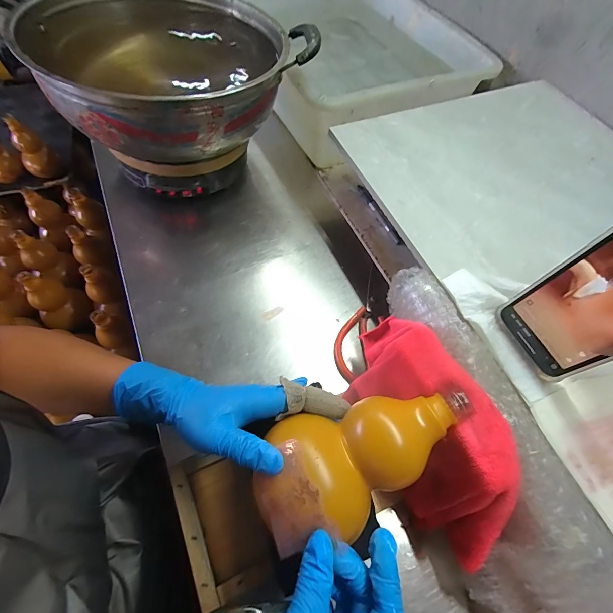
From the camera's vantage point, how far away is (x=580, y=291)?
258 mm

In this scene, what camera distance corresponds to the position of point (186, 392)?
27.2cm

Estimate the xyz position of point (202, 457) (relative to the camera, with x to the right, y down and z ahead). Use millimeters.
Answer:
(-104, 149, 310)

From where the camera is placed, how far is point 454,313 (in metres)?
0.30

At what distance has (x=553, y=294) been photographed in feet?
0.90

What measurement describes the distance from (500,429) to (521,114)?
1.650 ft

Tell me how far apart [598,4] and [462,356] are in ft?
1.97

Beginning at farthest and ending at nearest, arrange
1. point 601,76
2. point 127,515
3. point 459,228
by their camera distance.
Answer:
point 601,76
point 459,228
point 127,515

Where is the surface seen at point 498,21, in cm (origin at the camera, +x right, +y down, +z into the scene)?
(36.3, -54.3, 62.7)

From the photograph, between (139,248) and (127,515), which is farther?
(139,248)

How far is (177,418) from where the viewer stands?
10.07 inches

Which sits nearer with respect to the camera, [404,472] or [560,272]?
[404,472]

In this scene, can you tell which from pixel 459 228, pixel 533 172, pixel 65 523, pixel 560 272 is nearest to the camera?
pixel 65 523

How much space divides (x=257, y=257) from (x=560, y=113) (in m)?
0.53

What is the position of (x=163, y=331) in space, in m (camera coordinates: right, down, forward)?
(-0.185, 0.032, 0.404)

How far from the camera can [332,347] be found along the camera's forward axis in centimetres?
42.3

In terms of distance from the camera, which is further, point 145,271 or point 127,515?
point 145,271

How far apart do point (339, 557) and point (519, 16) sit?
2.813 ft

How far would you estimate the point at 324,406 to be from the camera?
272 millimetres

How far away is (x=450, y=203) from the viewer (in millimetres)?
403

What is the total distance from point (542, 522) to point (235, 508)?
25.4 centimetres

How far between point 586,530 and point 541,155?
1.501 feet

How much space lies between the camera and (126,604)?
0.28 metres
